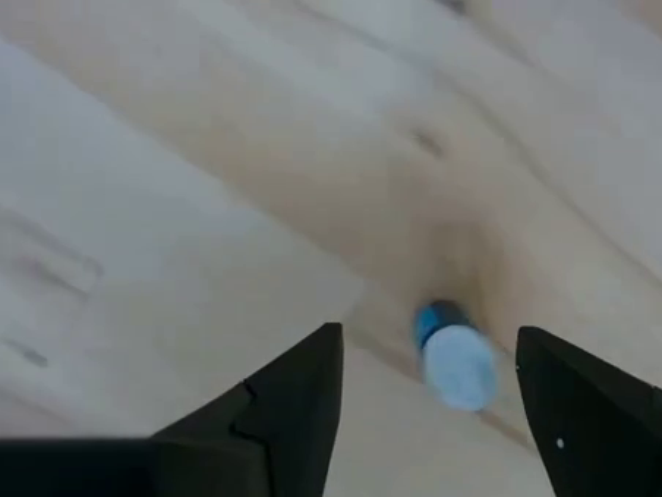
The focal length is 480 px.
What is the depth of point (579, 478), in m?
0.078
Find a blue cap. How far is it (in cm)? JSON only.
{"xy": [456, 361], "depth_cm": 12.6}
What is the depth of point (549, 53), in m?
0.131
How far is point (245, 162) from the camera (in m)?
0.133
